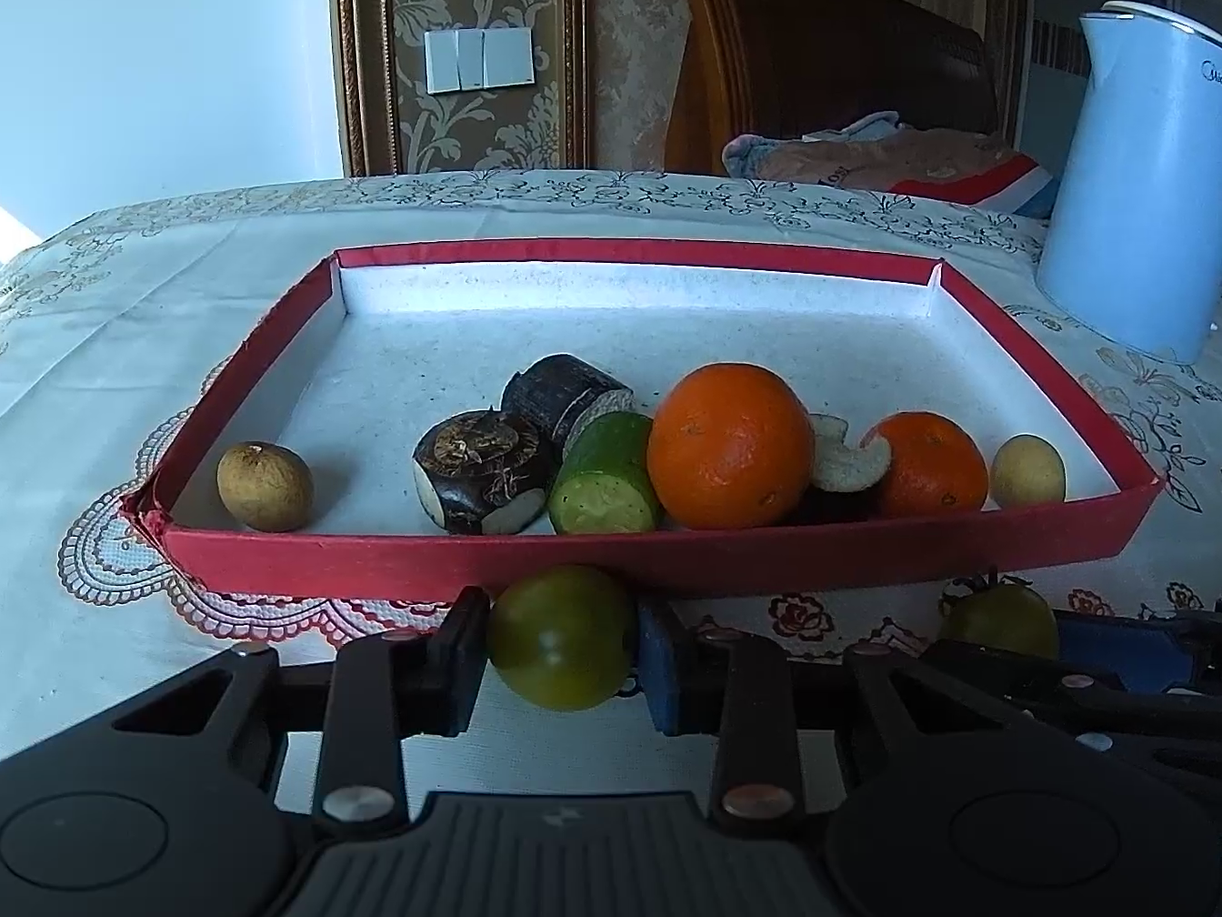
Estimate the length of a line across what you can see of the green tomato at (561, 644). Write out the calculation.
Actual span ≈ 3.1 cm
Opposite edges: (561, 567), (561, 710)
Apparent span = 710 - 567 = 143 px
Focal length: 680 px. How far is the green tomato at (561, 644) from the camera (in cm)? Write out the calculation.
Depth = focal length × actual span / apparent span = 680 × 3.1 / 143 = 14.7 cm
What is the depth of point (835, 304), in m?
0.32
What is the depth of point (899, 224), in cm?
50.1
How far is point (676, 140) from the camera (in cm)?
116.5
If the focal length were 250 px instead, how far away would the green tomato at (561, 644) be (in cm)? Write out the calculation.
Depth = focal length × actual span / apparent span = 250 × 3.1 / 143 = 5.4 cm
